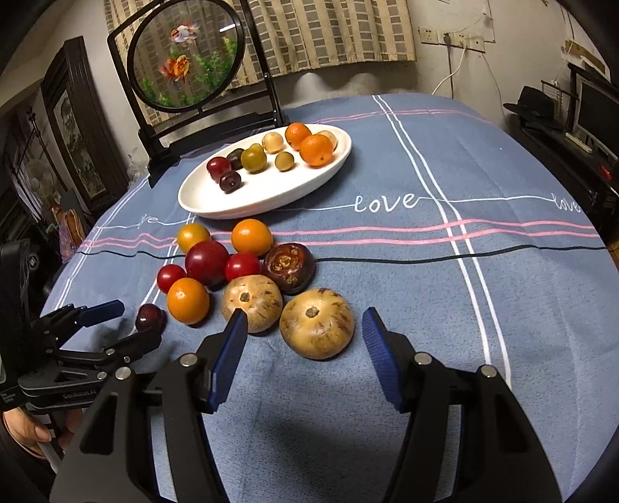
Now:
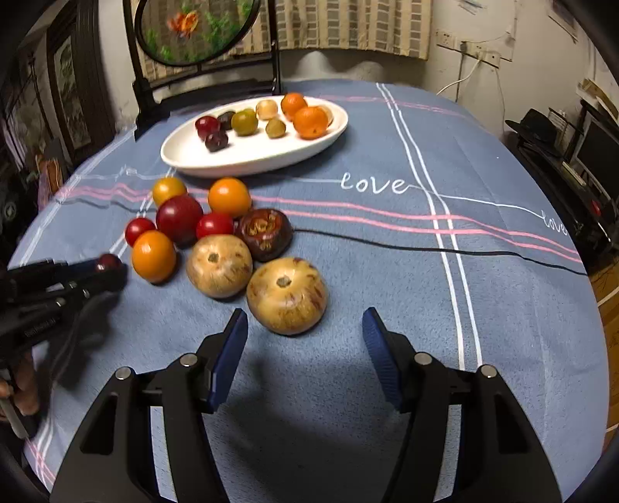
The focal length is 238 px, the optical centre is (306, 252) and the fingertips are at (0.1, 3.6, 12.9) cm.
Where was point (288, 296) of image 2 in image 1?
[318, 325]
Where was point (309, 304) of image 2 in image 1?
[337, 330]
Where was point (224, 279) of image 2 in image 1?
[257, 316]
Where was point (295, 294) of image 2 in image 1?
[324, 322]
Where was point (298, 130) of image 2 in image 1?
[306, 160]
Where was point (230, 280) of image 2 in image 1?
[263, 316]
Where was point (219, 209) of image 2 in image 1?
[244, 249]
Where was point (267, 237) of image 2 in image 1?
[292, 271]
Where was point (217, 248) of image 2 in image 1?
[247, 288]
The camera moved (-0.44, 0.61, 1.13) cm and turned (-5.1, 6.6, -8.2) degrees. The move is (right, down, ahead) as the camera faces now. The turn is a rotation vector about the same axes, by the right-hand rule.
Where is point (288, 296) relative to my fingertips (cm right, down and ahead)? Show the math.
In image 1: (318, 325)
Lens distortion: small
Corrected for the turn = (318, 325) rotated by (5.1, -6.6, 8.2) degrees = (282, 302)
Parallax in x = 282 - 288 = -6 px, too small to triangulate
Depth: about 12.2 cm
Right of the camera = (x - centre x) * depth / focal length = (288 - 306) * 12.2 / 238 = -0.9 cm
Down from the camera = (y - centre y) * depth / focal length = (296 - 252) * 12.2 / 238 = 2.3 cm
Offset = (right, down, depth) - fingertips = (-0.9, 2.3, 12.2) - (0.1, 3.6, 12.9) = (-1.0, -1.3, -0.7) cm
Between the fingers? maybe
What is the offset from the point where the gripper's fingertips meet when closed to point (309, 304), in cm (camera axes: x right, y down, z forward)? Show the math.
In image 1: (337, 330)
Lens distortion: too large to triangulate
Depth: about 12.1 cm
Right of the camera = (x - centre x) * depth / focal length = (309 - 306) * 12.1 / 238 = 0.2 cm
Down from the camera = (y - centre y) * depth / focal length = (304 - 252) * 12.1 / 238 = 2.6 cm
Offset = (right, down, depth) - fingertips = (0.2, 2.6, 12.1) - (0.1, 3.6, 12.9) = (0.1, -1.0, -0.8) cm
Between the fingers? maybe
